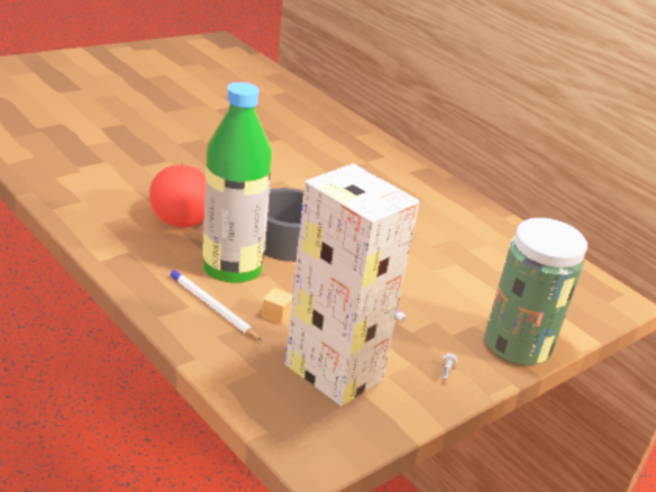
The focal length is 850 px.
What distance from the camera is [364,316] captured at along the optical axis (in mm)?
767

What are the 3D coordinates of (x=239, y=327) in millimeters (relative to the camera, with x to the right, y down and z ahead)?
(-91, 85, 893)

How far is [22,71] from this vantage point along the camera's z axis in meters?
1.372

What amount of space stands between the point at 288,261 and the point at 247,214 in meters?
0.113

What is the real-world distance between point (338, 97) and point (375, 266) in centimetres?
95.0

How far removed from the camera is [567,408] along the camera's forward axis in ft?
4.496

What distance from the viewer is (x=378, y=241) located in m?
0.726

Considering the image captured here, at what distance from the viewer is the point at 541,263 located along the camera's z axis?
32.77 inches

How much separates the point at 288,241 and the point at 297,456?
31.6 cm

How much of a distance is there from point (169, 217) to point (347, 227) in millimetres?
356

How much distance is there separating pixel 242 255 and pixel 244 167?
0.107 m

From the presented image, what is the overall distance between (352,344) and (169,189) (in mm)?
346

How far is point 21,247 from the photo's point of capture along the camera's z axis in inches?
92.42

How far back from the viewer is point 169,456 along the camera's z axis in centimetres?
177.2

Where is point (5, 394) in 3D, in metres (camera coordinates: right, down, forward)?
(-0.691, 0.321, 1.877)

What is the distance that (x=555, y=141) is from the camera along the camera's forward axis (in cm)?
126.5

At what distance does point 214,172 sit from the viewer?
904 millimetres

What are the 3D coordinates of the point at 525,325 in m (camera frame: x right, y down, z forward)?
(0.204, 0.082, 0.868)
